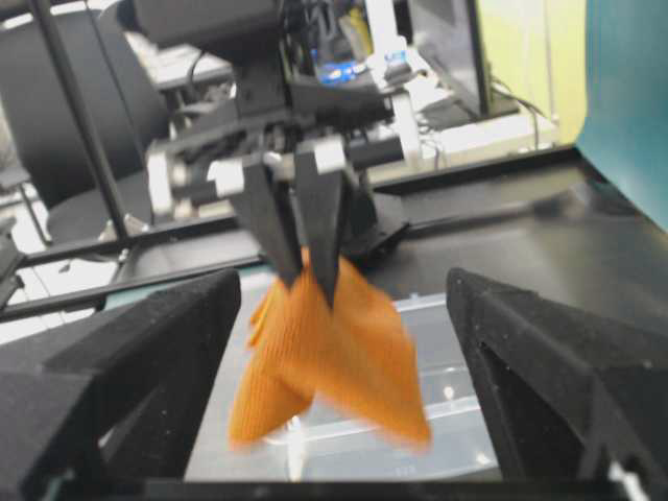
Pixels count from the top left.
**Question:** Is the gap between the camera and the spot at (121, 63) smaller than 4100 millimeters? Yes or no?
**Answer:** yes

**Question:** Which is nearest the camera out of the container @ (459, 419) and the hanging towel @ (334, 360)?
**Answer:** the hanging towel

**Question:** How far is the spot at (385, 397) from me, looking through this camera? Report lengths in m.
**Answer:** around 0.252 meters

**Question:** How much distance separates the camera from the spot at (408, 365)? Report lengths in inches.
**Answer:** around 10.8 inches

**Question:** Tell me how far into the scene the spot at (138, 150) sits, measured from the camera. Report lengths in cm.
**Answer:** around 166.8 centimeters

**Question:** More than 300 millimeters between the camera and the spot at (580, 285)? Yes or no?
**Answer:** yes

